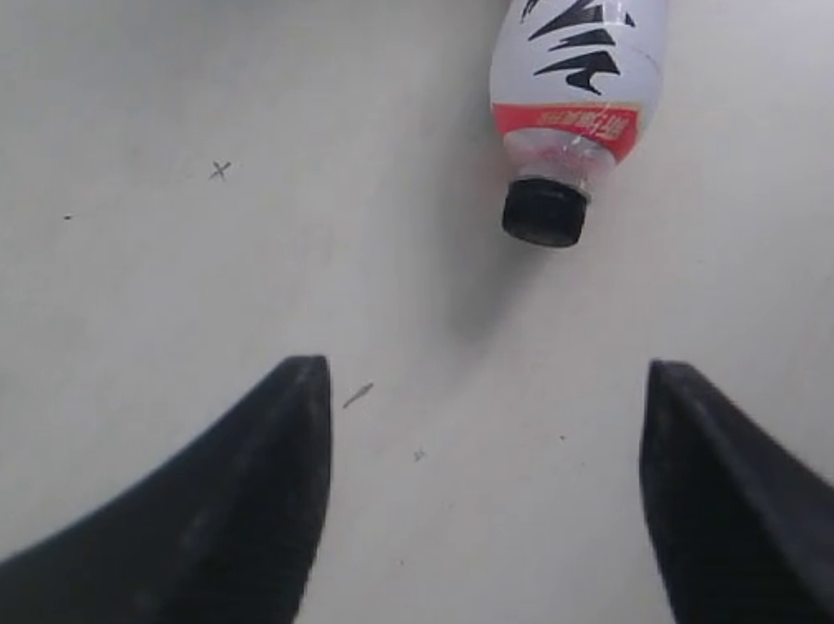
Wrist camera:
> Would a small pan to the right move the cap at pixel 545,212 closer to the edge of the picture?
No.
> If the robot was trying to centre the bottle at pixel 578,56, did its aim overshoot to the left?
Yes.
